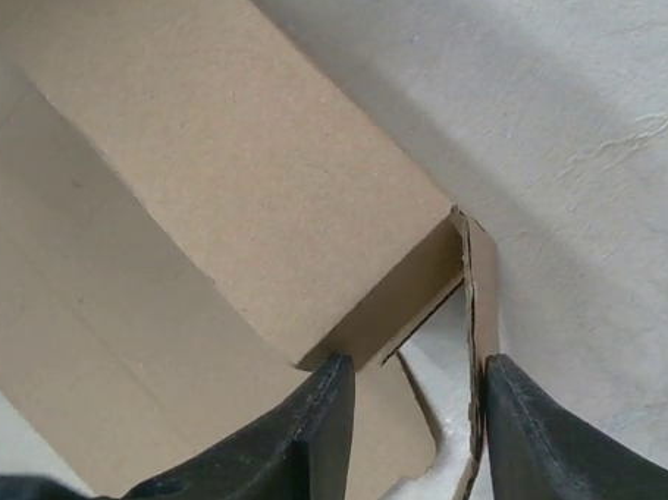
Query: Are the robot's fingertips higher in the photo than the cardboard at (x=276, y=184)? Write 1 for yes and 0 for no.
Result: 0
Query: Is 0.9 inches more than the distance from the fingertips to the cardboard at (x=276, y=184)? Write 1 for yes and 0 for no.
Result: 0
